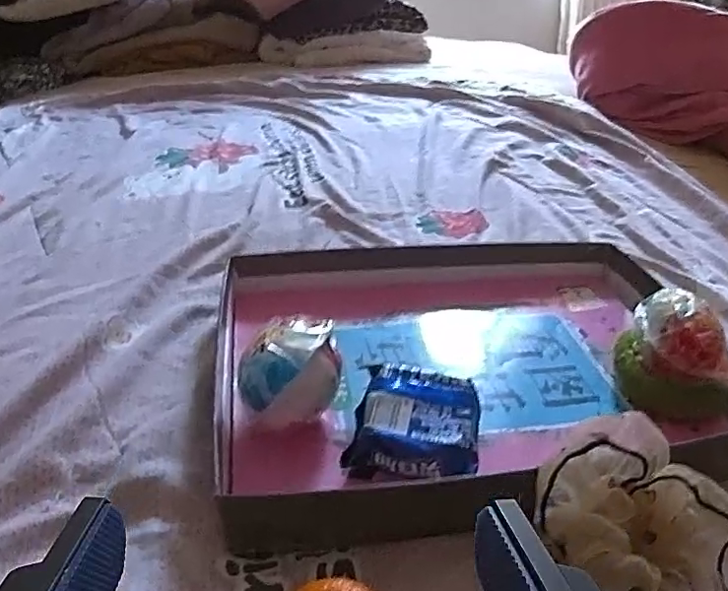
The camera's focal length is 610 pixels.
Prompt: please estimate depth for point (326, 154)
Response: Roughly 26.6 in from the viewpoint.

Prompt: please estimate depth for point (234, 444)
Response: Roughly 11.5 in from the viewpoint.

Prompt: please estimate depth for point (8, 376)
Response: Roughly 12.6 in from the viewpoint.

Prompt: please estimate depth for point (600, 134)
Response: Roughly 30.7 in from the viewpoint.

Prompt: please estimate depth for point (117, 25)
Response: Roughly 45.5 in from the viewpoint.

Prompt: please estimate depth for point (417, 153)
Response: Roughly 27.5 in from the viewpoint.

